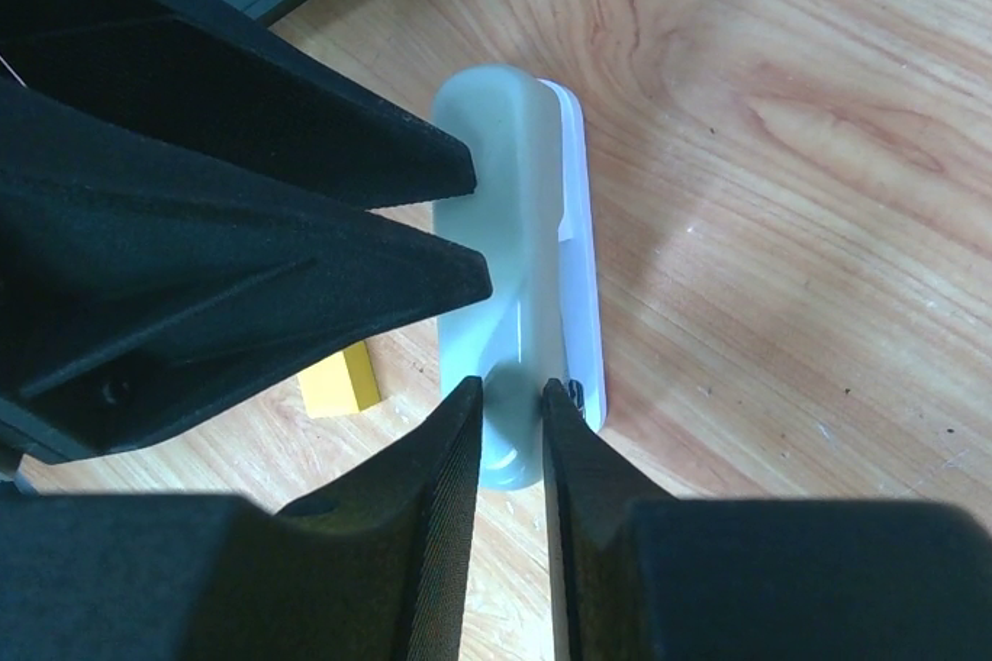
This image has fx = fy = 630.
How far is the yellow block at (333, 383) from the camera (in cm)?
23.3
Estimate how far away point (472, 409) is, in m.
0.12
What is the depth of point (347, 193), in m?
0.14
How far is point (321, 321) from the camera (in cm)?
12.1
